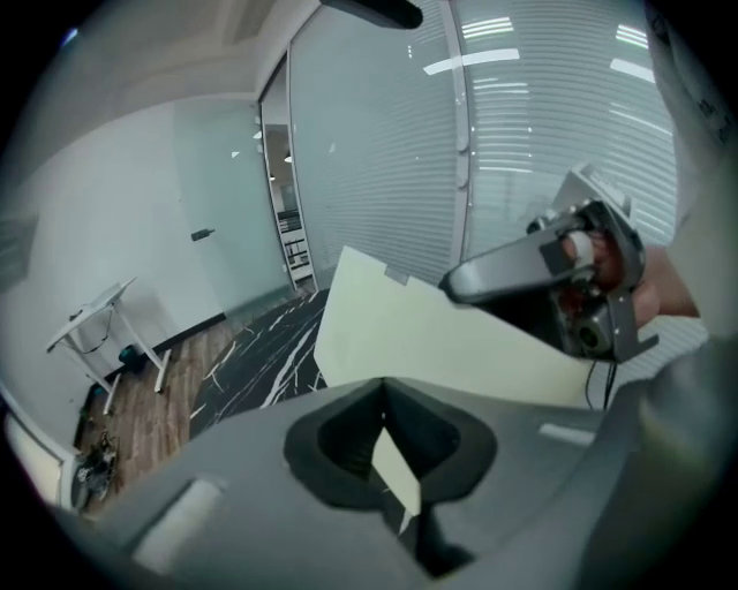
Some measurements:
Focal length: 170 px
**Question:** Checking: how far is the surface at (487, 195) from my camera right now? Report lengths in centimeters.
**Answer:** 38.7

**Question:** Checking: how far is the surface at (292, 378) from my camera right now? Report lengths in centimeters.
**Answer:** 35.3

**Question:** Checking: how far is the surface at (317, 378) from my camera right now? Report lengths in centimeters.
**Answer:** 35.4

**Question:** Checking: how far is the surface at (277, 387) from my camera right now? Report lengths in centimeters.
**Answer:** 33.1

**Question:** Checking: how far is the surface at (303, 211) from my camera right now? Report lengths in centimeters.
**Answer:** 110.9

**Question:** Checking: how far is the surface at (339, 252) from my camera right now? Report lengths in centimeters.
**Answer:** 100.2

